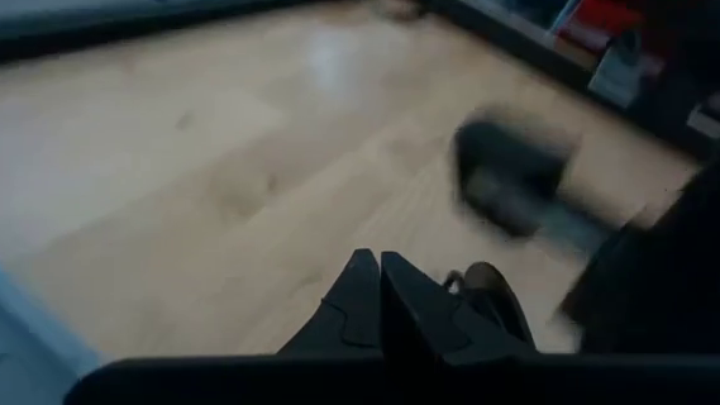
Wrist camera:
range to point (276,184)	9.3 in
range to point (229,162)	9.3 in
closest between point (305,294) and point (615,15)	Point (305,294)
point (375,82) depth	14.2 in
estimated depth of point (427,53)	17.5 in
point (93,236) range from camera	6.9 in
